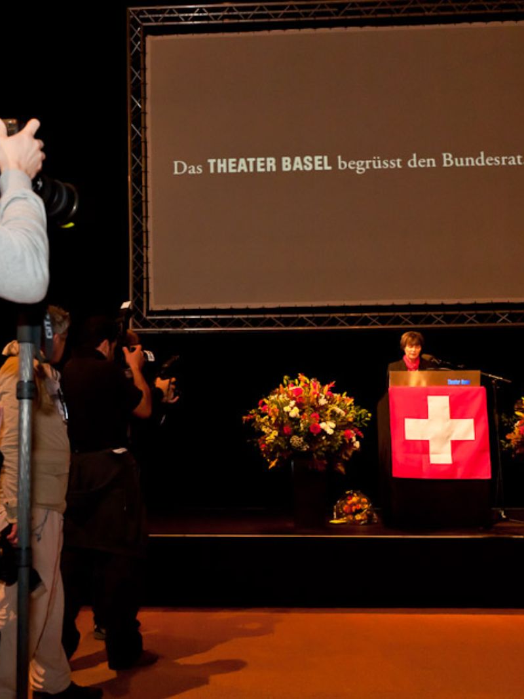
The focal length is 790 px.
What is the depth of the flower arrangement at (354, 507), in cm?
605.9
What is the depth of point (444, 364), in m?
5.947
